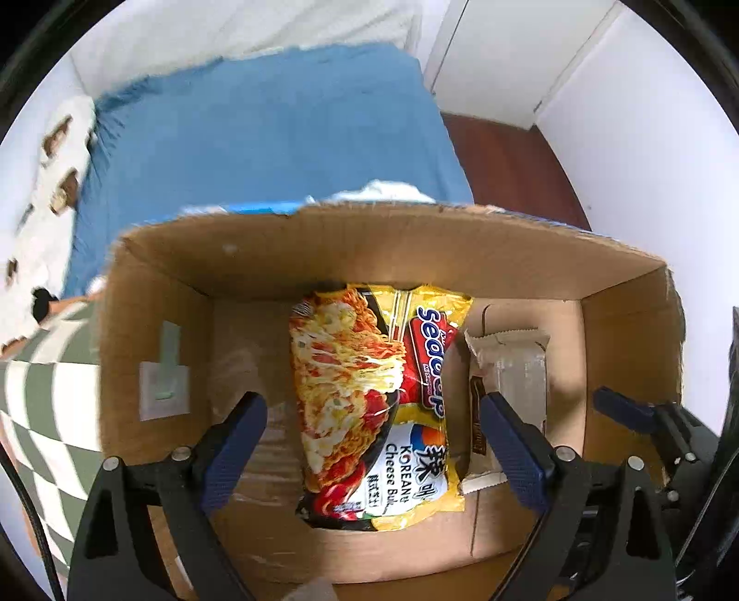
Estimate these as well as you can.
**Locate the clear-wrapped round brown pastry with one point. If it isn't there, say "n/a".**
n/a

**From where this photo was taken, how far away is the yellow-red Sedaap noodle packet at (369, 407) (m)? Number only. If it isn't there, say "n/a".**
0.138

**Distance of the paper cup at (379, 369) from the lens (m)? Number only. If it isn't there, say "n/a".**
n/a

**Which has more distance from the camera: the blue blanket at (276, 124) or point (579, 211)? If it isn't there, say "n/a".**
point (579, 211)

